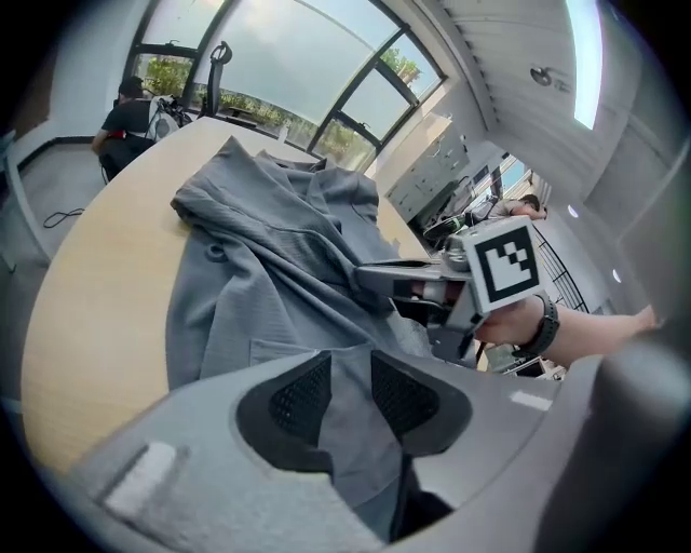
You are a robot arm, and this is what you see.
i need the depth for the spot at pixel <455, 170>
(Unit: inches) Maybe 73.5 in.
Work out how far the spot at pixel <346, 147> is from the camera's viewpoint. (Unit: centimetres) Its depth is about 197.1 cm.
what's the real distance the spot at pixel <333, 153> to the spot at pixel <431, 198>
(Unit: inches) The distance is about 63.7 in.
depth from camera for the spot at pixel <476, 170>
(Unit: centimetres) Close to 240.8 cm.
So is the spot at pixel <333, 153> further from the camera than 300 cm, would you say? No
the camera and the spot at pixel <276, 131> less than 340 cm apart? Yes
